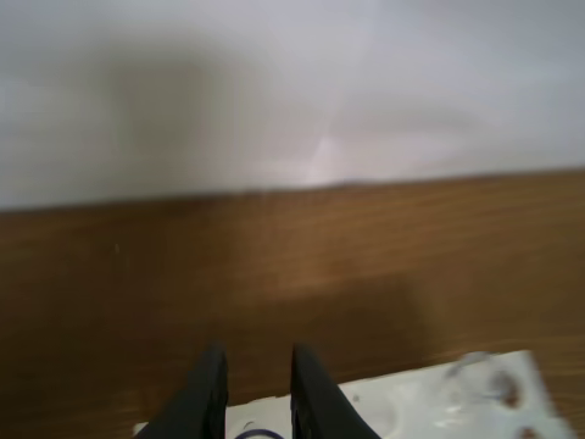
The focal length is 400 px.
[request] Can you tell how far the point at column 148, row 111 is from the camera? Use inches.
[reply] 8.7 inches.
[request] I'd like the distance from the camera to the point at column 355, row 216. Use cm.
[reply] 32.7 centimetres.
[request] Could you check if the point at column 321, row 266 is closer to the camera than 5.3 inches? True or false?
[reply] False.
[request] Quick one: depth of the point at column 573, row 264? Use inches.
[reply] 13.3 inches.
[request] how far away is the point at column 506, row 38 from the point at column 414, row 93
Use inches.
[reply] 2.1 inches.
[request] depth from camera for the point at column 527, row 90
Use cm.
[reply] 27.0 centimetres.
